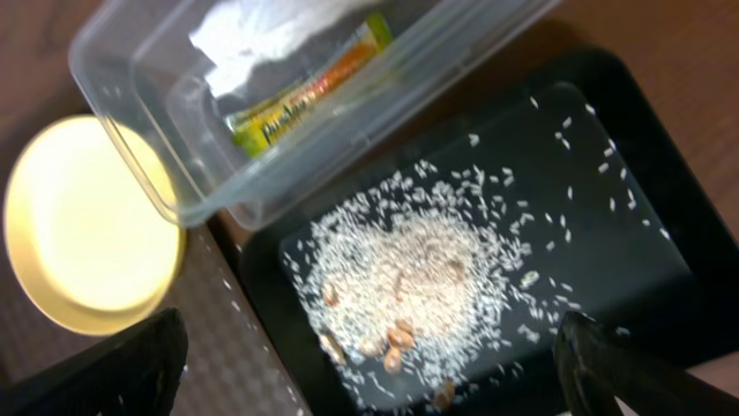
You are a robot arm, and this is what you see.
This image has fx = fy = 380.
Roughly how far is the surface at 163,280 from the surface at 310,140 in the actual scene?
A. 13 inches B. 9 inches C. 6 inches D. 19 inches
B
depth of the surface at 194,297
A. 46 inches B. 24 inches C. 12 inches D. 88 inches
C
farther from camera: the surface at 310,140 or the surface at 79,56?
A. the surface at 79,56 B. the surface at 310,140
A
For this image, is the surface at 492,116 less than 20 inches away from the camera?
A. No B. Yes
B
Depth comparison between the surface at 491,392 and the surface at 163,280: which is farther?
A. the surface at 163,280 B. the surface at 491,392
A
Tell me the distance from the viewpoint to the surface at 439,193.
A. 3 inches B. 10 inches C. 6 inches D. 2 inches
B
